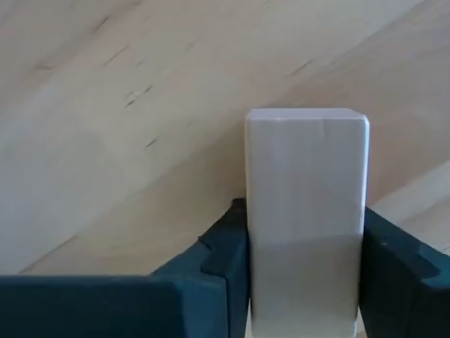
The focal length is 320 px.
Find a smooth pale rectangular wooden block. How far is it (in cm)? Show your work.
Location: (306, 143)
Edges: (248, 223), (362, 223)
Span in the image = 362 - 248 = 114 px
Real span ≈ 2.5 cm
Depth = focal length * real span / span in the image = 320 * 2.5 / 114 = 7.0 cm
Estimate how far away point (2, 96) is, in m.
0.095
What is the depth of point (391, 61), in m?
0.088
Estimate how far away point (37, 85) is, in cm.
9.4
